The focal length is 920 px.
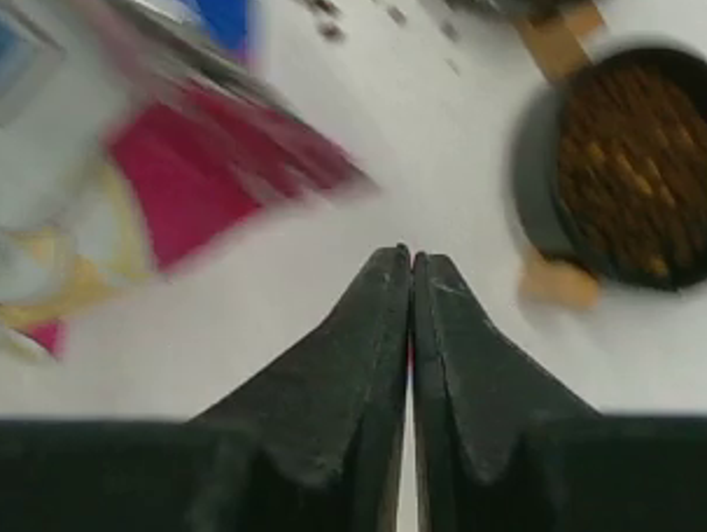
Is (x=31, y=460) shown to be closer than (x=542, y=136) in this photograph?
Yes

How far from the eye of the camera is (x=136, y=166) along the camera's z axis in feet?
0.55

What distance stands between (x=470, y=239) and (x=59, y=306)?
292 millimetres

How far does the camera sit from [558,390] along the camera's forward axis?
88 millimetres

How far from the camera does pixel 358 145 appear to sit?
443 mm

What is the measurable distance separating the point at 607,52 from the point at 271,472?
42.4cm

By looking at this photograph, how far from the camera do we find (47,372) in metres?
0.40

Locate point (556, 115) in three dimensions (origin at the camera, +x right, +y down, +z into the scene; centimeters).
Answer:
(9.4, -7.0, 41.6)

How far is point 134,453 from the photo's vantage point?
3.5 centimetres

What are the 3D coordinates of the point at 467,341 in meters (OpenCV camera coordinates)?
(0.013, 0.008, 0.104)

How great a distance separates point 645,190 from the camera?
44.6 cm

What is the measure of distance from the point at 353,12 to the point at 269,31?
0.143ft

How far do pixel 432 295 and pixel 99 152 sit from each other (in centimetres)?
7.6

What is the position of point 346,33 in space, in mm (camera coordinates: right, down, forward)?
(-3, -114, 442)

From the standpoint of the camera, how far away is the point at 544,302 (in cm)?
47.1

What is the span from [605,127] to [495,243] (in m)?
0.08

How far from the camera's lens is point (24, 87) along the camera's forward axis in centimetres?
17.0

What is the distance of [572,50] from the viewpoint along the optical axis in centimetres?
44.4

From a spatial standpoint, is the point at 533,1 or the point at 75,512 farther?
the point at 533,1

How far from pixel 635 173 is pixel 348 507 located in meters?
0.41

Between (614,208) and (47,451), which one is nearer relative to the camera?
(47,451)
